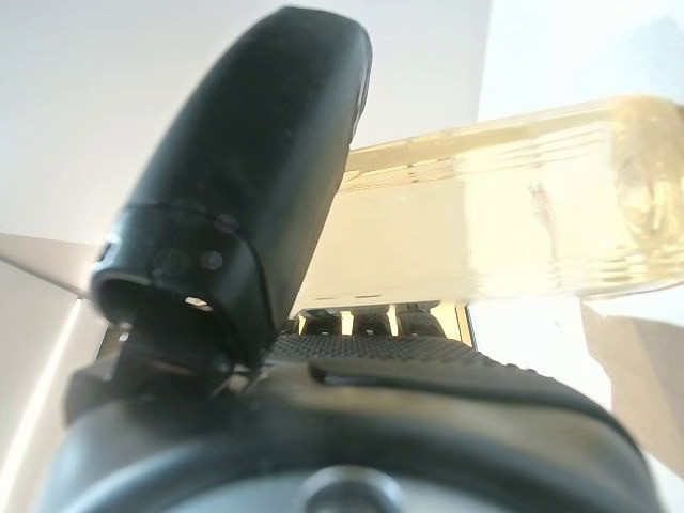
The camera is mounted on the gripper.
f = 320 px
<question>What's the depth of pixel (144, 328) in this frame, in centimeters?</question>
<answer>5.4</answer>
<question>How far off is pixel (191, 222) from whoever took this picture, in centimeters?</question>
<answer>5.3</answer>
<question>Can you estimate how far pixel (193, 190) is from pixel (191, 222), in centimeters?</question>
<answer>0.6</answer>
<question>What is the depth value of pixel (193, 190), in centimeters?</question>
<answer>5.5</answer>
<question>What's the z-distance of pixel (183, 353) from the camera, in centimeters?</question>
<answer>5.2</answer>
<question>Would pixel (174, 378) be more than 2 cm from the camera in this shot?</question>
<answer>yes</answer>
